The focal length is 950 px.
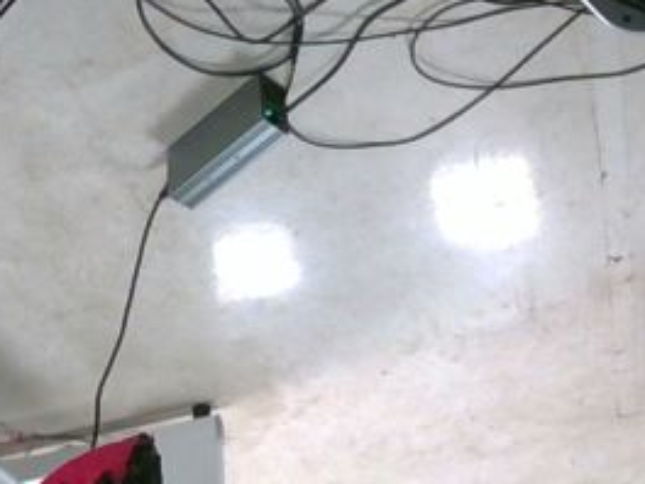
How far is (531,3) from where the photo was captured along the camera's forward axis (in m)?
1.31

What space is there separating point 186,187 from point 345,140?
10.49 inches

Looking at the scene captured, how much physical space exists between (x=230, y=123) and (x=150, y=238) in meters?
0.36

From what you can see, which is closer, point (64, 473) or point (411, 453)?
point (64, 473)

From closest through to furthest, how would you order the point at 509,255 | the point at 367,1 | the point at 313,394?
the point at 367,1 → the point at 509,255 → the point at 313,394

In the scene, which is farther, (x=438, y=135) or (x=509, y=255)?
(x=509, y=255)

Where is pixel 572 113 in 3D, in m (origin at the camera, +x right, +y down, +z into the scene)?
(0.400, -0.205, 1.492)

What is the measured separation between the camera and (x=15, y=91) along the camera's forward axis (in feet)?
4.51

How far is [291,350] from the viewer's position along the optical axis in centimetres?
195.8

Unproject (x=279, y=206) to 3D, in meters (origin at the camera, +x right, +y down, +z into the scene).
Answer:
(-0.068, -0.059, 1.611)

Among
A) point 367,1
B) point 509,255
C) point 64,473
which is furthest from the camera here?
point 509,255

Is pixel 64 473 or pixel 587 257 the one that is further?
pixel 587 257

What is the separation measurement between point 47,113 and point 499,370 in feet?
3.74

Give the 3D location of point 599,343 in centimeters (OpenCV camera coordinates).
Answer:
(61.3, 22.4, 204.9)

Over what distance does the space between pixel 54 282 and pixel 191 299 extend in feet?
0.78

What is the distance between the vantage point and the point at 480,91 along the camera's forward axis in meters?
1.44

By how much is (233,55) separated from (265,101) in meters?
0.08

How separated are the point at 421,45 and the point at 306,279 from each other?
564 mm

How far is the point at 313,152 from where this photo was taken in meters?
1.52

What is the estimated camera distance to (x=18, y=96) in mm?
1385

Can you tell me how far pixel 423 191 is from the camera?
1.61 meters

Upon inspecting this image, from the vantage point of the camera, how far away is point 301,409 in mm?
2148

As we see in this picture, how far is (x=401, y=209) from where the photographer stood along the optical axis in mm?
1642
